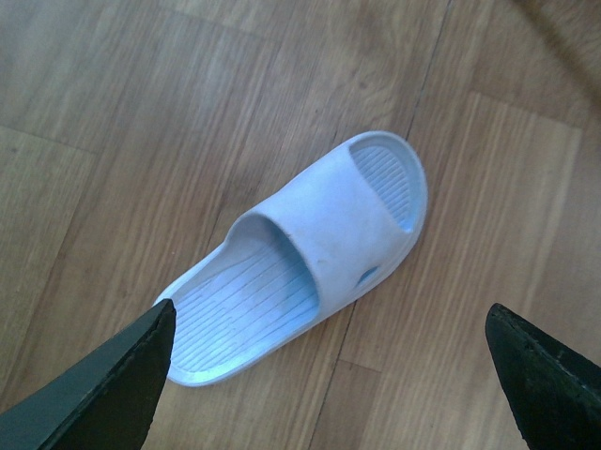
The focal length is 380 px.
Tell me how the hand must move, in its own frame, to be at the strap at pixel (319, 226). 0.3 cm to the right, 4.5 cm down, 12.7 cm forward
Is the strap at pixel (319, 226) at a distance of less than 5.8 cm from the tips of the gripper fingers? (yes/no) No
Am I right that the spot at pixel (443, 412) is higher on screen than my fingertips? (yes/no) No
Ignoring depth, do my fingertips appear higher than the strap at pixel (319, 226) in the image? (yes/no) No
